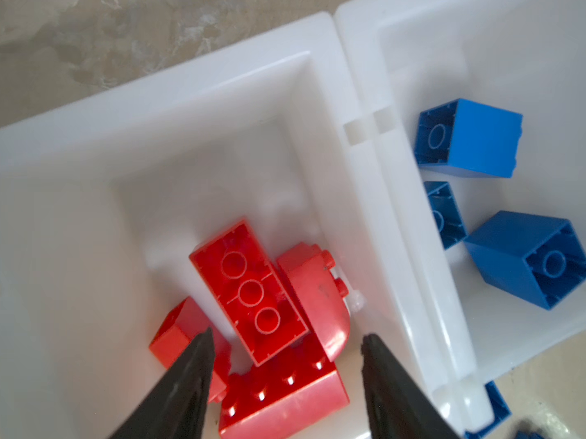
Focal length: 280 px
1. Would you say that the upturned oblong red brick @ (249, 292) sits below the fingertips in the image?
no
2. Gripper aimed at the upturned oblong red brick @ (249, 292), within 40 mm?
yes
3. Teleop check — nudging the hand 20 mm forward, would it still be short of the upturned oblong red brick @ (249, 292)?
yes
